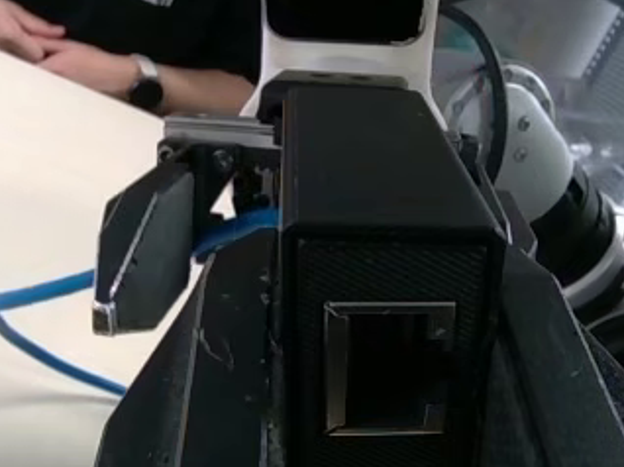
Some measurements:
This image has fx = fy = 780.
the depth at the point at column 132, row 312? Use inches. The camera is 4.8 in from the point at column 132, row 312.
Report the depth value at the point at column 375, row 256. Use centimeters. 7.1 cm, roughly.
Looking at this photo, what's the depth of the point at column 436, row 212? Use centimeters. Around 7.3 cm.
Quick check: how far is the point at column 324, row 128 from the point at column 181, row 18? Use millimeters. Close to 806 mm.
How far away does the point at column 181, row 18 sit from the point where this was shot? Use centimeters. Somewhere near 85.5 cm.
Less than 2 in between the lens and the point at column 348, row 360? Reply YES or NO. NO
